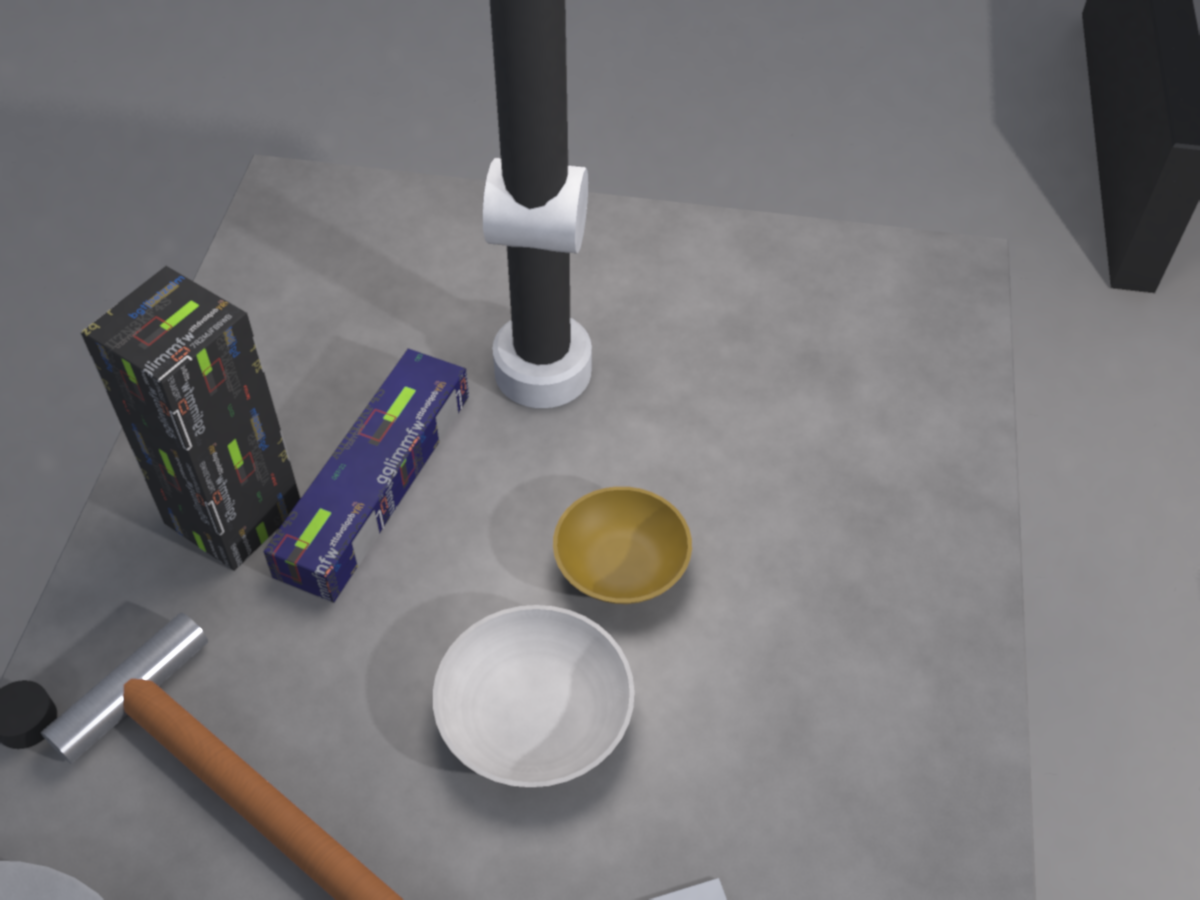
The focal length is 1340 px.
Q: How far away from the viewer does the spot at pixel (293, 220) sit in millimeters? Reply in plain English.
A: In this image, the depth of the spot at pixel (293, 220) is roughly 1138 millimetres.
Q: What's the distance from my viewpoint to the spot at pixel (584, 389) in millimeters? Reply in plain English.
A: In camera coordinates, the spot at pixel (584, 389) has a depth of 1020 millimetres.
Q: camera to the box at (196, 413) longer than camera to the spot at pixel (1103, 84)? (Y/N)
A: N.
